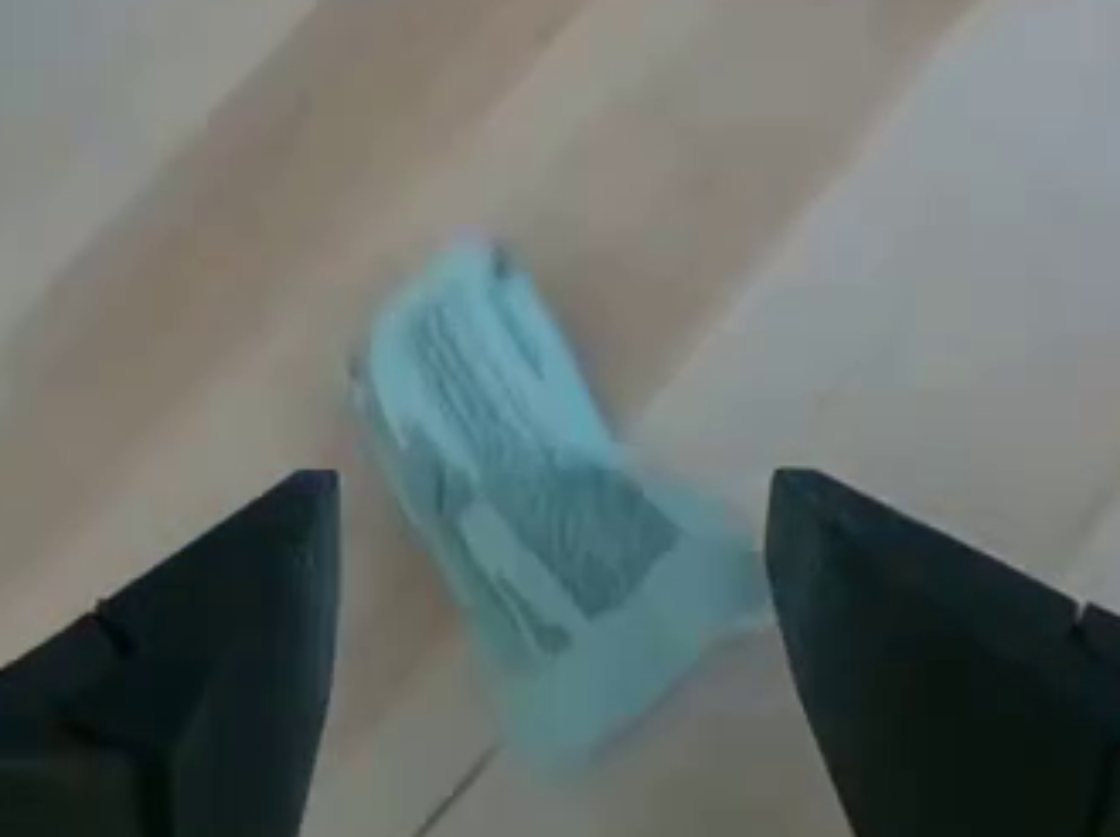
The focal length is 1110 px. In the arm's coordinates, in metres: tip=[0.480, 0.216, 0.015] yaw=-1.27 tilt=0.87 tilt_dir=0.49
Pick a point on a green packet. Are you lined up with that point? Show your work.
Green packet: at (597, 566)
Going straight down, the gripper lands at: (593, 552)
Error right in the picture ≈ 0.001 m
Error up in the picture ≈ -0.001 m
Picture right, in the arm's axes = (cos(yaw), sin(yaw)) = (cos(-1.27), sin(-1.27)) = (0.296, -0.955)
Picture up, in the arm's axes = (-sin(yaw), cos(yaw)) = (0.955, 0.296)
Move = error right × picture right + error up × picture up = 0.001 × (0.296, -0.955) + (-0.001) × (0.955, 0.296) = (-0.001, -0.001) m
Goal = tip + move = (0.480, 0.216) + (-0.001, -0.001) = (0.479, 0.215) m
Distance to move = √((-0.001)² + (-0.001)²) = 0.001 m
Lined up (within 0.02 m)? 0.001 < 0.02, so yes
